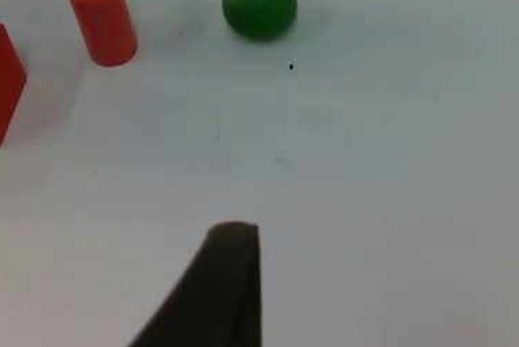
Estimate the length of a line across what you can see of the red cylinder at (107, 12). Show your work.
Real size ~ 2.8 cm
Edges: (78, 21), (127, 7)
Size in the image = sqrt((127 - 78)**2 + (21 - 7)**2) = 51 px
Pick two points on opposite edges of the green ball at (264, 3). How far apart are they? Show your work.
Real size ~ 4.3 cm
Edges: (223, 3), (297, 3)
Size in the image = 297 - 223 = 74 px
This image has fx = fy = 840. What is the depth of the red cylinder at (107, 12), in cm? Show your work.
Depth = focal length * real size / size in the image = 840 * 2.8 / 51 = 46.1 cm
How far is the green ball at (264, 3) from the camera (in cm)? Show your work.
Depth = focal length * real size / size in the image = 840 * 4.3 / 74 = 48.8 cm
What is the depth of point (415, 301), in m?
0.401
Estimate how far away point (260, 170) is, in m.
0.451
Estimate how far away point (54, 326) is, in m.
0.400
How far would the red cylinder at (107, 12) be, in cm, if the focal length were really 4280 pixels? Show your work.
Depth = focal length * real size / size in the image = 4280 * 2.8 / 51 = 235.0 cm
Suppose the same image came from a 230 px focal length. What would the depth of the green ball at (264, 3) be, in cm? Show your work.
Depth = focal length * real size / size in the image = 230 * 4.3 / 74 = 13.4 cm
